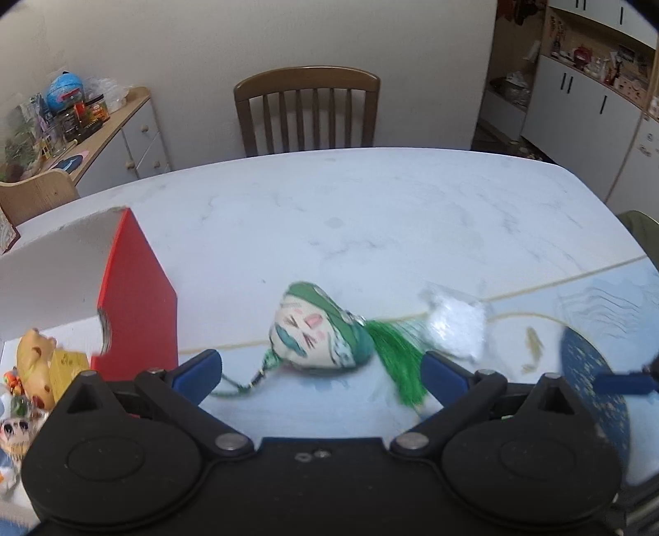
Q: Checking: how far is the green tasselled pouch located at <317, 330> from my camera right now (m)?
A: 0.201 metres, roughly.
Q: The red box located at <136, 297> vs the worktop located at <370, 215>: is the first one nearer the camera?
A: yes
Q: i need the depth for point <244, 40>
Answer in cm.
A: Close to 71.7 centimetres.
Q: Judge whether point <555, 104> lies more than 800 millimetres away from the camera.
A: yes
